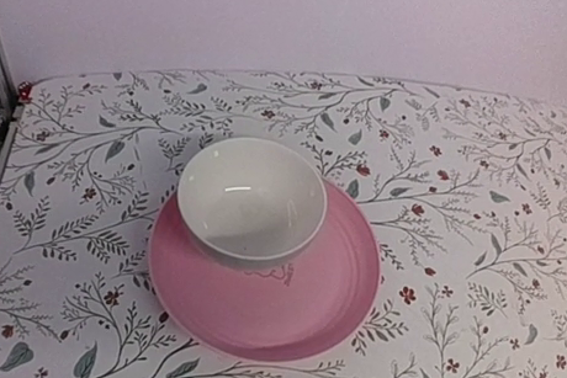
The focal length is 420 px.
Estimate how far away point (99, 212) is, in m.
0.38
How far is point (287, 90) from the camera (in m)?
0.51
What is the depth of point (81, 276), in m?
0.34
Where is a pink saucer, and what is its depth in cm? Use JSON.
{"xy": [287, 312], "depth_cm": 34.4}
